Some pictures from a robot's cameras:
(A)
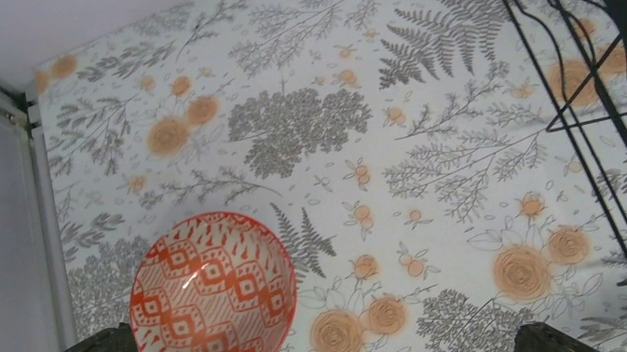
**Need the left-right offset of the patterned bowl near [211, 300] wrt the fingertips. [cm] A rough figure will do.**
left by 9cm

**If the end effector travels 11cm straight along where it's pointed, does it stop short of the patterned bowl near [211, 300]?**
yes

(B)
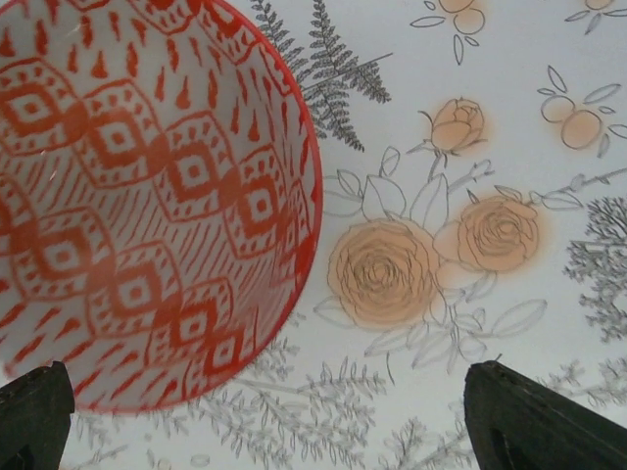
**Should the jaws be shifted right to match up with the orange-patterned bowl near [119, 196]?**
no

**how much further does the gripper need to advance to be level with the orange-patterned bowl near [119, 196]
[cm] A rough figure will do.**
8cm

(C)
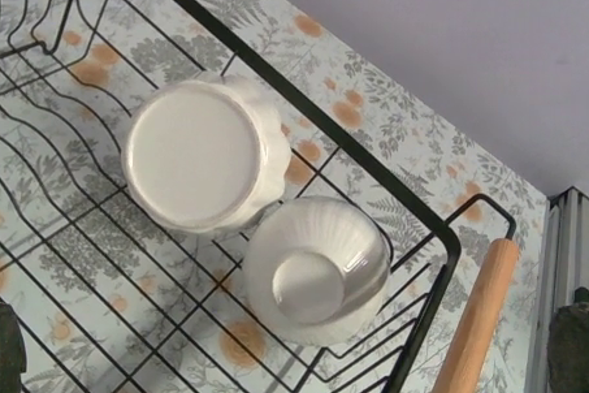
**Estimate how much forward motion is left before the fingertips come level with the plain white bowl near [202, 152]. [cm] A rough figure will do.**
32cm

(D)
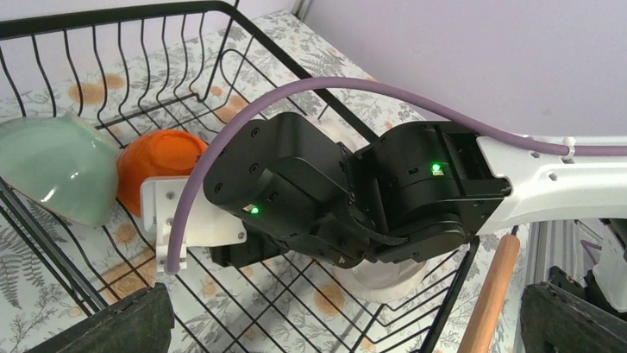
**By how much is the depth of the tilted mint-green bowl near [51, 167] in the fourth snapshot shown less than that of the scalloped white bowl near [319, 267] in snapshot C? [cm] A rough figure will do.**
11cm

